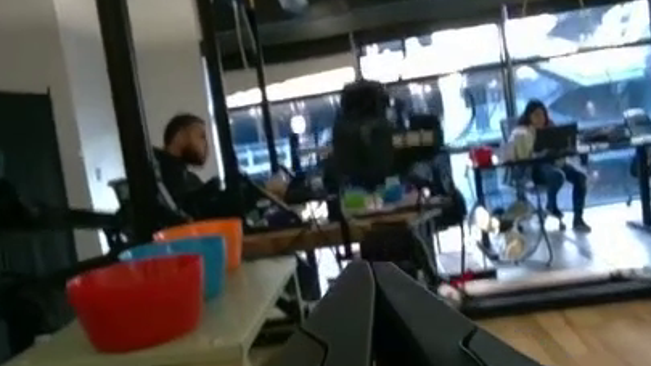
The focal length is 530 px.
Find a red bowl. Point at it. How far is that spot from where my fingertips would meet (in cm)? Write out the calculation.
Where the fingertips would meet: at (382, 291), depth ≈ 10.9 cm
Red bowl: at (135, 299), depth ≈ 42.2 cm
Ahead = object depth - fingertip depth = 42.2 - 10.9 = 31.3 cm
Right of the fingertips ≈ -16.8 cm
Down from the fingertips ≈ 6.0 cm
Total distance = sqrt(ahead^2 + right^2 + down^2) = sqrt(31.3^2 + (-16.8)^2 + 6.0^2) = 36.0 cm
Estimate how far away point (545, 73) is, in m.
4.597
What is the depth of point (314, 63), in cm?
475.7
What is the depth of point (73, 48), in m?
3.858
